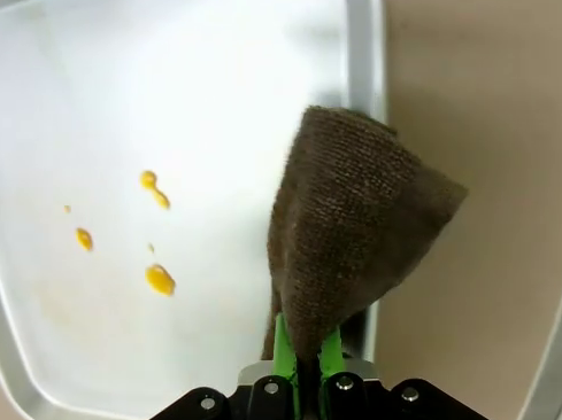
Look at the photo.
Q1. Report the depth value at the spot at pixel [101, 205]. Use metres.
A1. 0.249

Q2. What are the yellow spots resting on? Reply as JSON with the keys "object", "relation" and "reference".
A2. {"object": "yellow spots", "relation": "on", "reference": "white tray"}

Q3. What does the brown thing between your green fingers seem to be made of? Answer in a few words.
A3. Soft woven fabric

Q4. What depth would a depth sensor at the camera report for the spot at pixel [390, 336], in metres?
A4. 0.263

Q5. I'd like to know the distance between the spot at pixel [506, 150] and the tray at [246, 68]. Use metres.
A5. 0.154

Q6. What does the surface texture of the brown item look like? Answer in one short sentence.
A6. It has a fine, ribbed texture.

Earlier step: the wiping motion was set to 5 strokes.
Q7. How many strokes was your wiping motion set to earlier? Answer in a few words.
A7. 5 strokes

